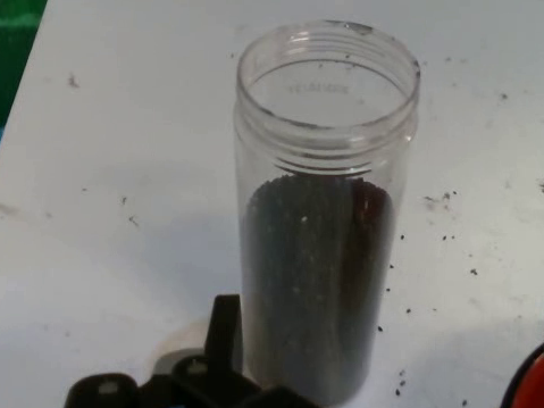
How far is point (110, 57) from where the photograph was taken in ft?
1.78

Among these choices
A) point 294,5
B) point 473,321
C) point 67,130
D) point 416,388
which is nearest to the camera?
point 416,388

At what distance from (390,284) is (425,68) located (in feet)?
0.69

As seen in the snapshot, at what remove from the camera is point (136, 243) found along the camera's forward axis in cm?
41.4

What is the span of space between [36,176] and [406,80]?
296 mm

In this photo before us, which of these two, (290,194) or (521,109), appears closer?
(290,194)

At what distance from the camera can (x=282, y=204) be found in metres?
0.24

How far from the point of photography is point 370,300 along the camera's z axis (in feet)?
0.98

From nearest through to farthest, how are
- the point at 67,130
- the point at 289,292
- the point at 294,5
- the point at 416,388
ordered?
the point at 289,292, the point at 416,388, the point at 67,130, the point at 294,5

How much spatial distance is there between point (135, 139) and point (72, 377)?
183mm

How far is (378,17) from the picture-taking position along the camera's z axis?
0.58m

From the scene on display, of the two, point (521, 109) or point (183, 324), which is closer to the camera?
point (183, 324)

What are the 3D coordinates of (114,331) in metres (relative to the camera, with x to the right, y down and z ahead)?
(-0.085, 0.069, 0.372)

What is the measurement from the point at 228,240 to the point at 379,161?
0.20m

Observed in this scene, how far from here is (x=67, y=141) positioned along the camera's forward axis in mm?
475

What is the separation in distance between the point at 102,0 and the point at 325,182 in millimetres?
436

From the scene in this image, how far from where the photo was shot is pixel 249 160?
241 mm

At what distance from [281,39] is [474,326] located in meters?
0.21

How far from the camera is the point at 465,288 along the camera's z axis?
39.3 cm

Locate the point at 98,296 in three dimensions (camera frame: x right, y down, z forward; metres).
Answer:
(-0.098, 0.052, 0.388)

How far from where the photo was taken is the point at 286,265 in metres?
0.27

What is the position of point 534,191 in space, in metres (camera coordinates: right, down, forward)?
(0.167, -0.008, 0.443)

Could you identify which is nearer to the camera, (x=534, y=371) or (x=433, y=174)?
(x=534, y=371)
